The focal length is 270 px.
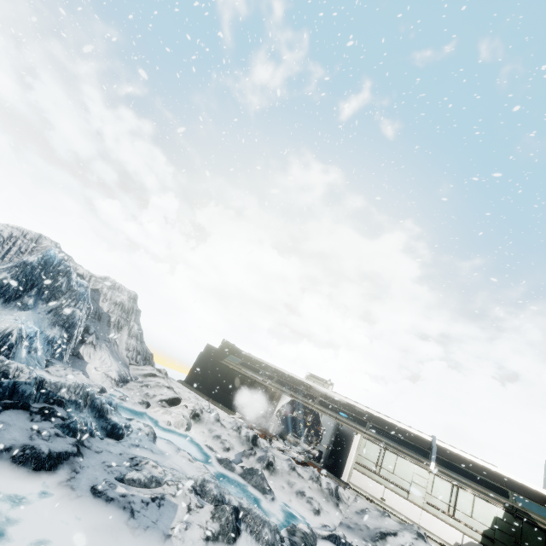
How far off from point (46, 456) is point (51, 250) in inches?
639

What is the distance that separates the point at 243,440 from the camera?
49.8 feet

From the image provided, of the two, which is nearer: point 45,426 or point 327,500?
point 45,426

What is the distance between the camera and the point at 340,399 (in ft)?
67.9

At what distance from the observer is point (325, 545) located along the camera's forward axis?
9852 millimetres

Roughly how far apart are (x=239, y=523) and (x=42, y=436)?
232 inches

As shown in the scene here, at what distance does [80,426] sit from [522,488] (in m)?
21.8

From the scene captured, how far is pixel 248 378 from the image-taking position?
2123cm

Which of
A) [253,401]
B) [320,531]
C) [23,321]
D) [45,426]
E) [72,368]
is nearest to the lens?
[45,426]

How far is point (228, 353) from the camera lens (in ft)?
79.9

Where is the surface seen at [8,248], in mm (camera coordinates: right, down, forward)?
(-17526, -1609, 18062)

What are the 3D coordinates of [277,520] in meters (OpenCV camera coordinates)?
(0.17, 9.04, 9.96)

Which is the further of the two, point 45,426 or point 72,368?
point 72,368

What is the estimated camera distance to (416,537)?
1175 cm

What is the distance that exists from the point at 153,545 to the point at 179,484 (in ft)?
6.84

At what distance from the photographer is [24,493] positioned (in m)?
5.58

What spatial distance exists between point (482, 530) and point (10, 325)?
23479mm

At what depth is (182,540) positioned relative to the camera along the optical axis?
622 cm

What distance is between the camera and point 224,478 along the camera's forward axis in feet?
37.6

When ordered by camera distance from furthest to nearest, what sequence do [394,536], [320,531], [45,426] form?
[394,536] > [320,531] > [45,426]

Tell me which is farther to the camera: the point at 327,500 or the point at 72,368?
the point at 72,368

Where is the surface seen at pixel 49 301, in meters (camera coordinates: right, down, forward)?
(-13.48, 1.72, 16.44)

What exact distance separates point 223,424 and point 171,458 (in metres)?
5.90
